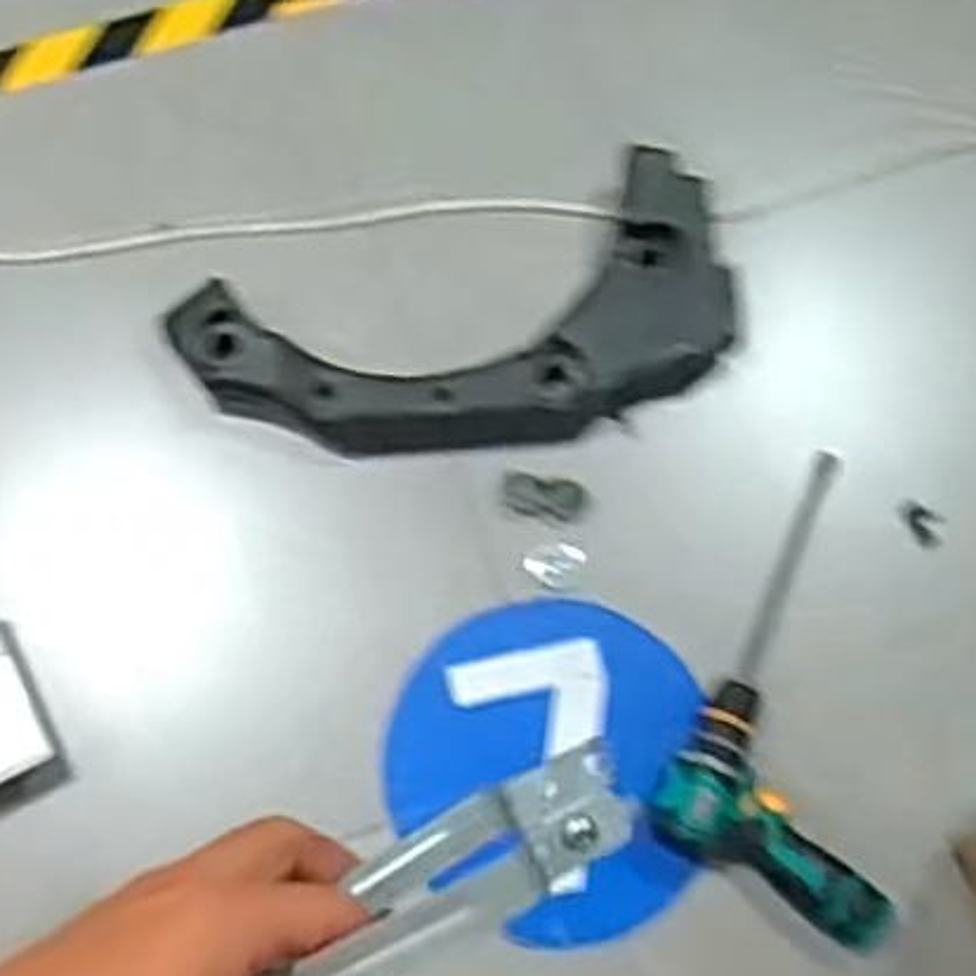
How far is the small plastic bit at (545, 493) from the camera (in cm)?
132.5
